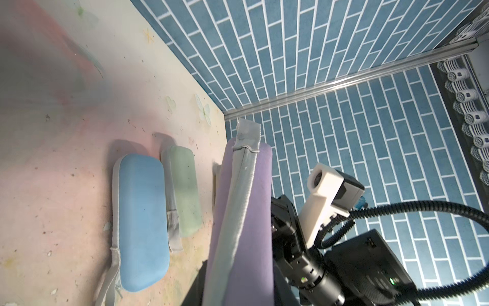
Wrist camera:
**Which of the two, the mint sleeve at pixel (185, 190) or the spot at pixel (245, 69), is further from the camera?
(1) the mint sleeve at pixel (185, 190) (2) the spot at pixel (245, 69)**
2

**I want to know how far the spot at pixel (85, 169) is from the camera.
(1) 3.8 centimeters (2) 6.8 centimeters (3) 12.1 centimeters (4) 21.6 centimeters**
4

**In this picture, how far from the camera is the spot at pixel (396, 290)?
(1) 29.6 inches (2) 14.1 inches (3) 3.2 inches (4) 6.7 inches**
4

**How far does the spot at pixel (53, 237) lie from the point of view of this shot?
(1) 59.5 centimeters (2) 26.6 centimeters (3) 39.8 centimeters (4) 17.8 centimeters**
4

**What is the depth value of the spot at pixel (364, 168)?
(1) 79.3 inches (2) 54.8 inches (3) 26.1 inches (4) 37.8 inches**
3

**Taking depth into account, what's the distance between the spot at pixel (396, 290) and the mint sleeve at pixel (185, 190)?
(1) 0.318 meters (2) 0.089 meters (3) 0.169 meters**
1

